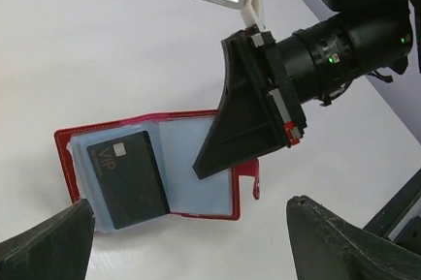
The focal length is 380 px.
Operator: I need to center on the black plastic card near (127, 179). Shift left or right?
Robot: left
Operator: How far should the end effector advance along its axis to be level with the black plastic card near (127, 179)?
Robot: approx. 4.7 inches
